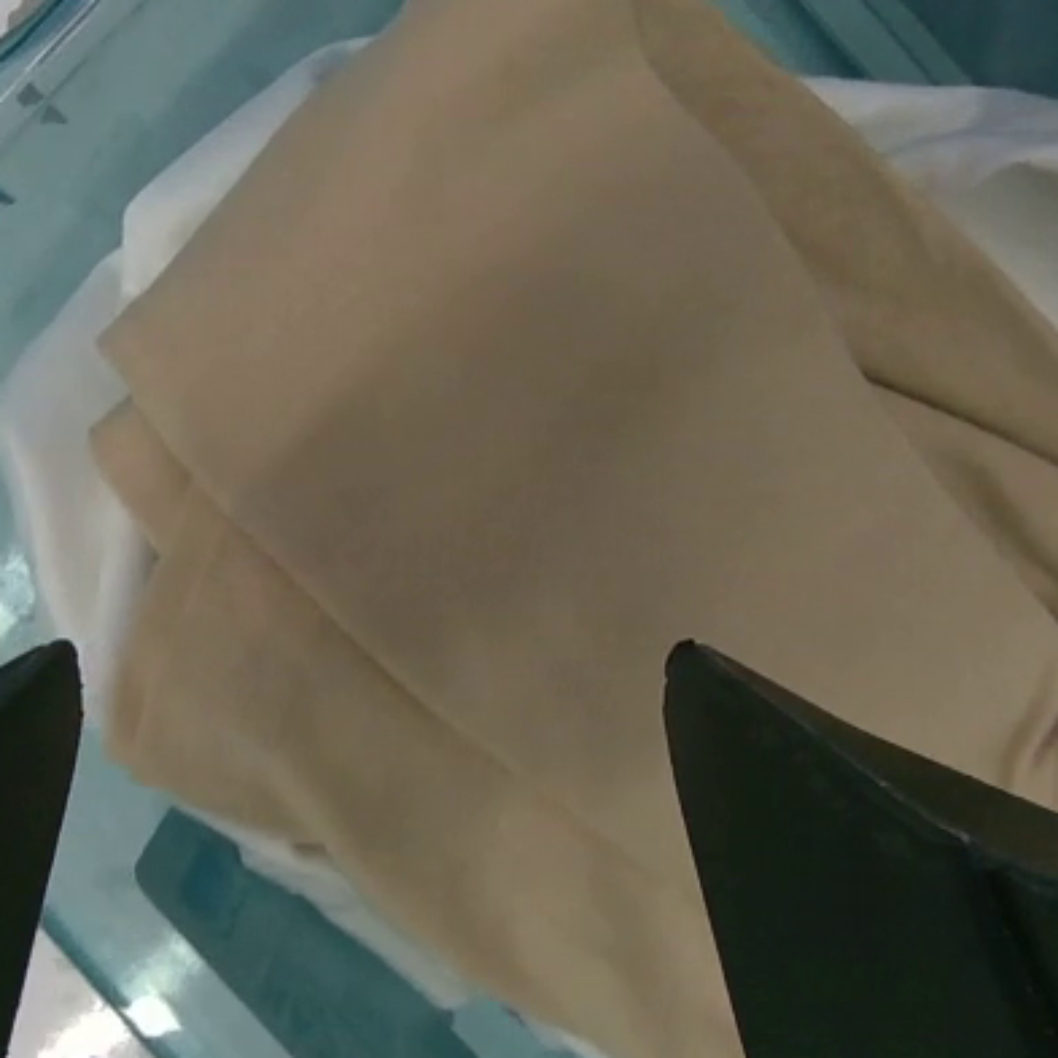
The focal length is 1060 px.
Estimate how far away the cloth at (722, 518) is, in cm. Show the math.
True size ≈ 15.7 cm
Endpoints: (372, 896), (973, 249)
Apparent size = sqrt((973 - 372)^2 + (896 - 249)^2) = 883 px
Distance = focal length * true size / apparent size = 1060 * 15.7 / 883 = 18.8 cm
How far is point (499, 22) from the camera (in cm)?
17.2
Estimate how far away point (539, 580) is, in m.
0.191
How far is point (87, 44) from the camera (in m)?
0.238
